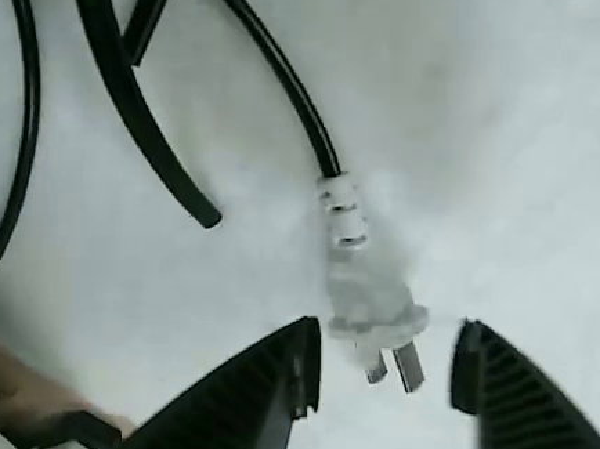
Say the depth of the two-prong plug at (368, 294).
15.3 centimeters

Distance of the surface at (60, 317) from the lens?
16.7 centimeters

Depth of the surface at (47, 318) from the viewer?
16.8 centimeters

how far between the two-prong plug at (368, 294) and the surface at (129, 405)
7.7 centimeters

Distance from the surface at (278, 72) to the surface at (85, 330)?
8.7 centimeters

Of the two, the surface at (85, 330) and the surface at (485, 341), which one is farther back?
the surface at (85, 330)

How far away from the viewer does the surface at (465, 445) sit?
17.0 centimeters

